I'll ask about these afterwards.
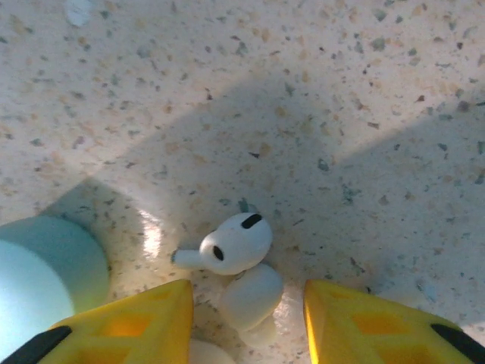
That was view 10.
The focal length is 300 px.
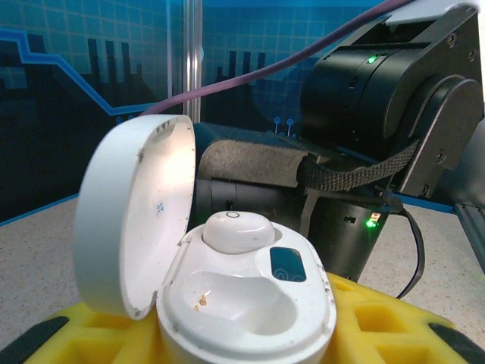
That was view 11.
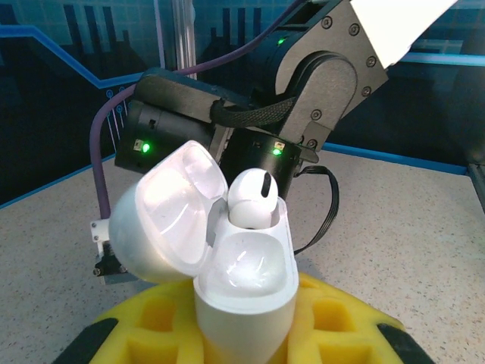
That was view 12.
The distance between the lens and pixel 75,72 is 0.58 m.
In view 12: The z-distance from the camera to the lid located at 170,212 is 0.06 m.
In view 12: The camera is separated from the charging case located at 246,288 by 0.06 m.
